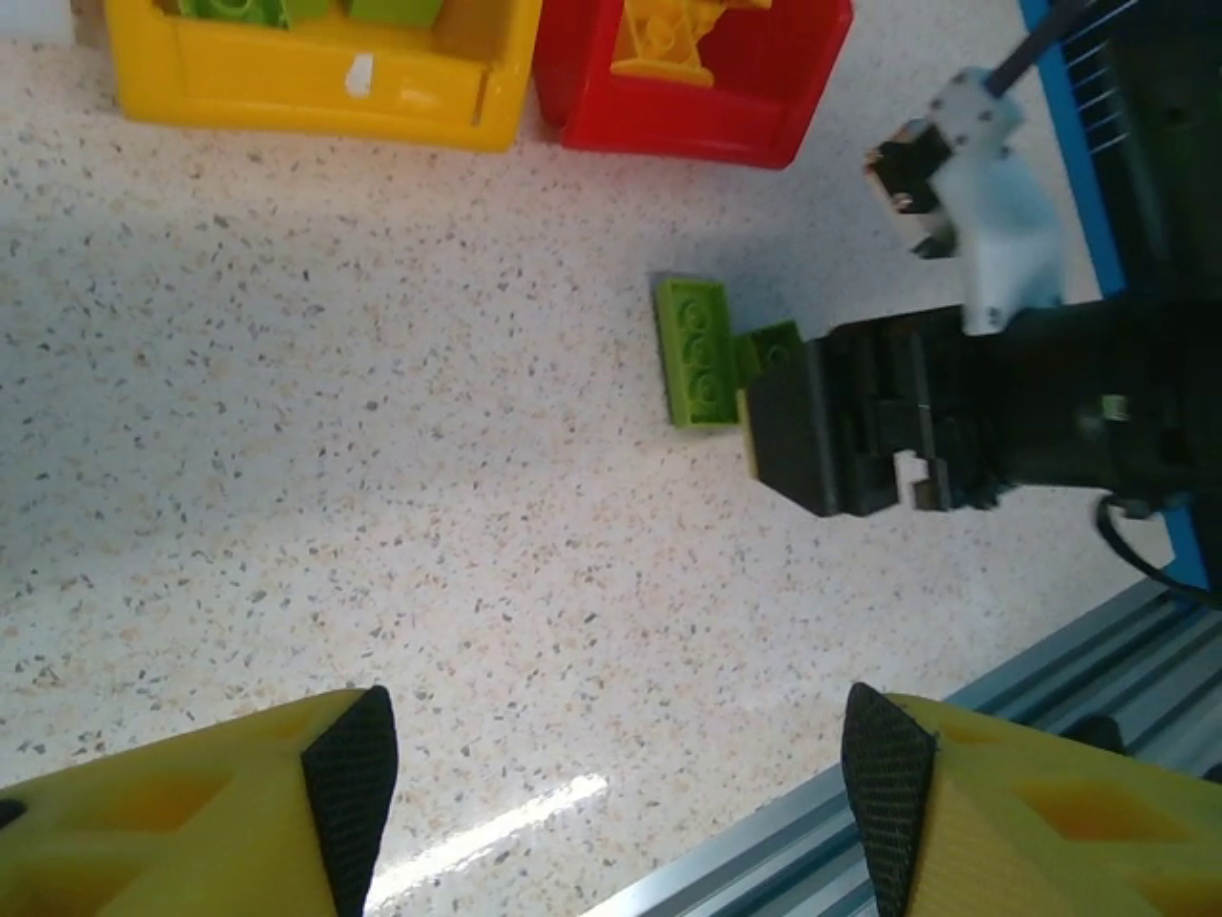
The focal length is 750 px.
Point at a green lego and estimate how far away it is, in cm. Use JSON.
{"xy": [694, 314], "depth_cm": 32.1}
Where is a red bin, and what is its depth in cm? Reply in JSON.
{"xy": [770, 58], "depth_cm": 32.8}
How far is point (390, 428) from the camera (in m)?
0.253
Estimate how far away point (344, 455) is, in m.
0.244
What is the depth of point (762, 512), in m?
0.334
